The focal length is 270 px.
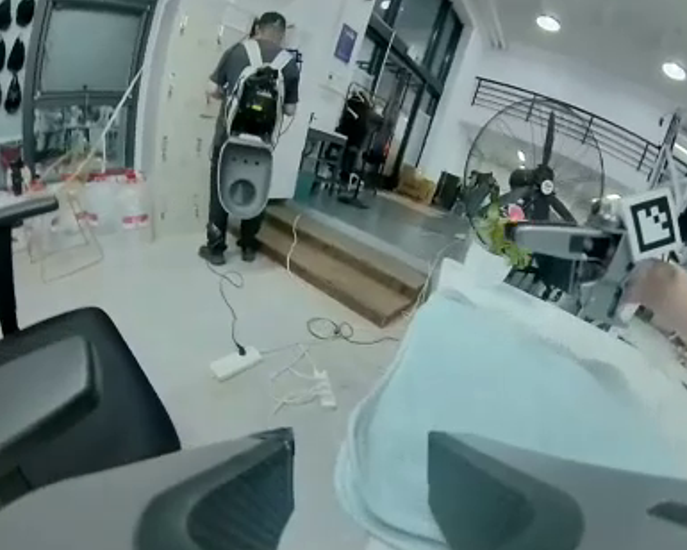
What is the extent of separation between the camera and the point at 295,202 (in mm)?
2771

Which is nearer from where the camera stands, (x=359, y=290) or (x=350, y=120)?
(x=359, y=290)

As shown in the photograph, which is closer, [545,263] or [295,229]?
[545,263]

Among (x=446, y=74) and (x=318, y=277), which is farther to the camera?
(x=446, y=74)

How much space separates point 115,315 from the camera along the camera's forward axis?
1.139 m

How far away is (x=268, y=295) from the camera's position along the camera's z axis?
5.285 feet

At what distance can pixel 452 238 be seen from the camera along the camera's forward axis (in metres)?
3.246

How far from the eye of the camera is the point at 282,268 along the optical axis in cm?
195.4

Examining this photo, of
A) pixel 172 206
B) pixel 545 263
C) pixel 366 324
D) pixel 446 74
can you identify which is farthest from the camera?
pixel 446 74

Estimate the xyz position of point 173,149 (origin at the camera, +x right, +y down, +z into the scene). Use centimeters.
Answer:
(-125.3, -95.5, 177.2)

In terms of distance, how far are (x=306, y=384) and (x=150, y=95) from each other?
2296mm

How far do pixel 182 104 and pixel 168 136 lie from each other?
252 mm

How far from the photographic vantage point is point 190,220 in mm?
2114

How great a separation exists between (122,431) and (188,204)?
6.850 ft

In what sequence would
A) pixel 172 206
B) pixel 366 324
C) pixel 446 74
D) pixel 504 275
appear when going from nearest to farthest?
pixel 504 275
pixel 366 324
pixel 172 206
pixel 446 74

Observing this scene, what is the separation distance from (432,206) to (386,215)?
2436mm

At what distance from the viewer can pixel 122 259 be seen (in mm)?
1558

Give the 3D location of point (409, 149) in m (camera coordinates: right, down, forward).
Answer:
(1.431, -2.825, 5.692)

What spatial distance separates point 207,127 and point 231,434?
6.950 ft

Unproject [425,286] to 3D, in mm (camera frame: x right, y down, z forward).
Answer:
(598, 79, 1908)

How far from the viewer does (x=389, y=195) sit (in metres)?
4.898

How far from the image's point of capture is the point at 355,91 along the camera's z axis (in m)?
3.406

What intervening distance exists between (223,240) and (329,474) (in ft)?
5.210
